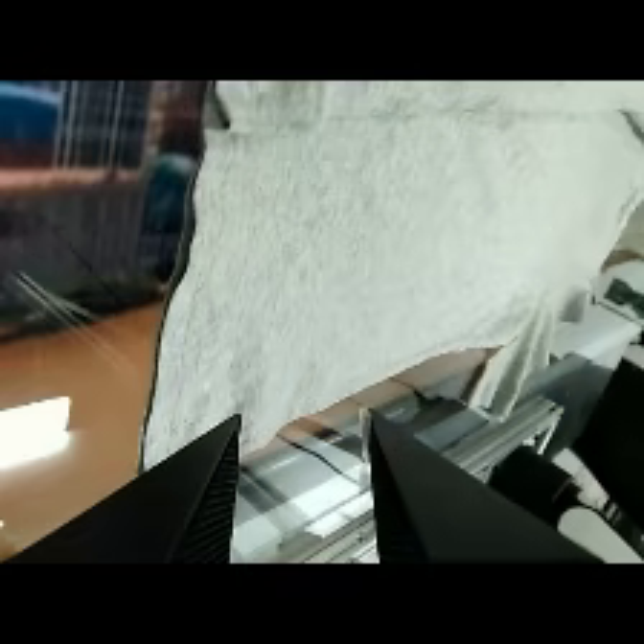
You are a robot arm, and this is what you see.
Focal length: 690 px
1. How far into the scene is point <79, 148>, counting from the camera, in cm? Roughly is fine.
roughly 25 centimetres
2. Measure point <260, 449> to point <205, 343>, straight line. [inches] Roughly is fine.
roughly 5 inches
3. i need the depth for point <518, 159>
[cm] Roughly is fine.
roughly 50 centimetres
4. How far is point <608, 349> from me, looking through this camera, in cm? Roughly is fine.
roughly 110 centimetres
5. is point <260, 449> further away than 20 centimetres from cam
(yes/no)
yes
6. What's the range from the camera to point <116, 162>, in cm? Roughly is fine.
roughly 26 centimetres
